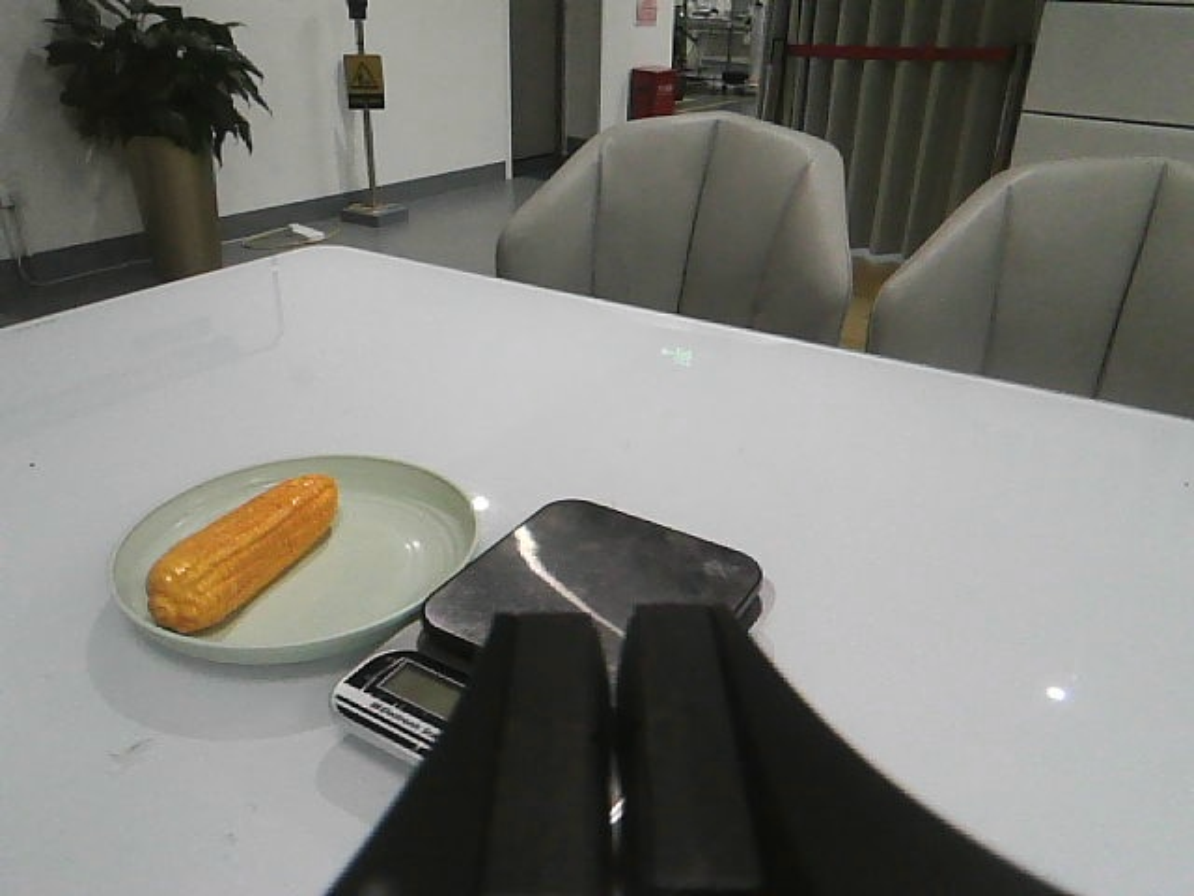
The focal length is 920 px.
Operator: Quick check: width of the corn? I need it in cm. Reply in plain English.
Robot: roughly 4 centimetres
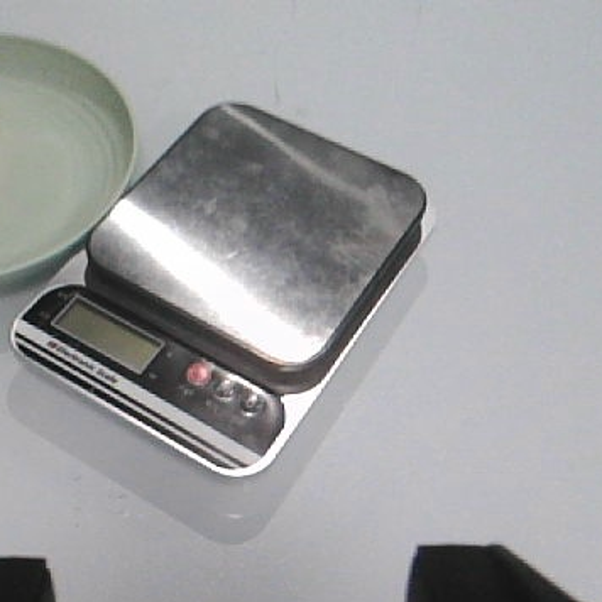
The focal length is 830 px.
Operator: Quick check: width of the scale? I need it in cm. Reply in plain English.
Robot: roughly 14 centimetres
